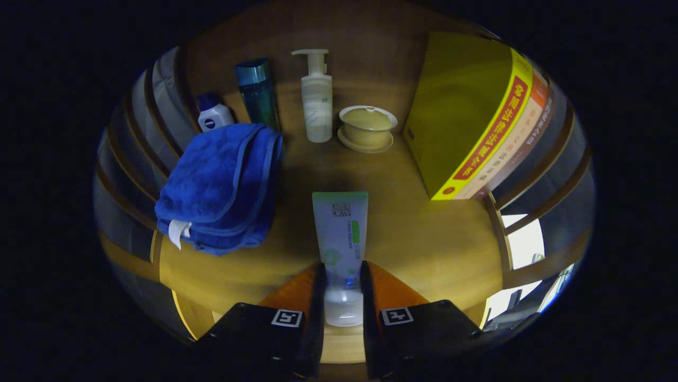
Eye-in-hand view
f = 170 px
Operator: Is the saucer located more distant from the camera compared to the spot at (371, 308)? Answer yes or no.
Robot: Yes
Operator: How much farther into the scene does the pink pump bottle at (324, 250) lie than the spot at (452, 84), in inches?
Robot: Not in this picture
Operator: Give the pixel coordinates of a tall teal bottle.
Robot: (257, 91)
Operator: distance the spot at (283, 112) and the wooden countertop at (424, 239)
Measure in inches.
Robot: 13.8
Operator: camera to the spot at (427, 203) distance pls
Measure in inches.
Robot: 9.1
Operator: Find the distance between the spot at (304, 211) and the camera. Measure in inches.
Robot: 8.8
